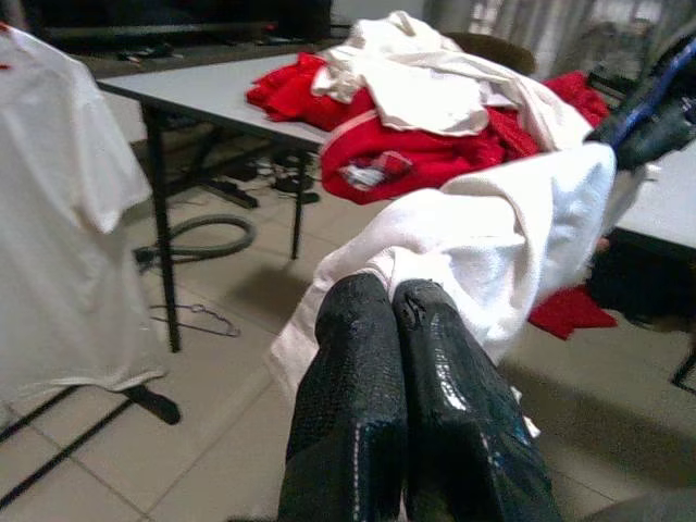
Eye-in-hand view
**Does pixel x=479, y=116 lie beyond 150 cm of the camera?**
no

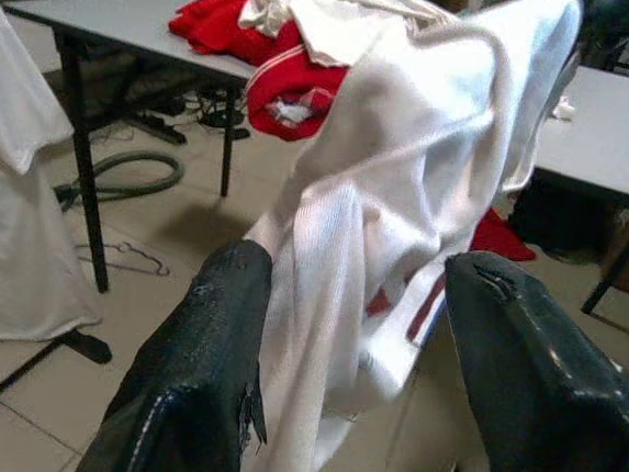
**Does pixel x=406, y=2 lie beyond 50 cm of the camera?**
yes

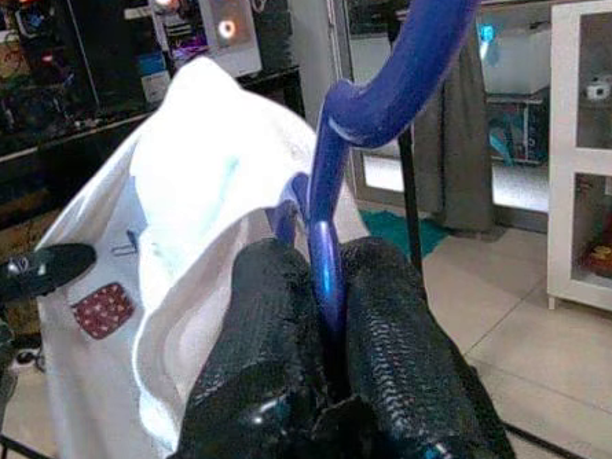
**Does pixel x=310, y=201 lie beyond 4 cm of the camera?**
yes

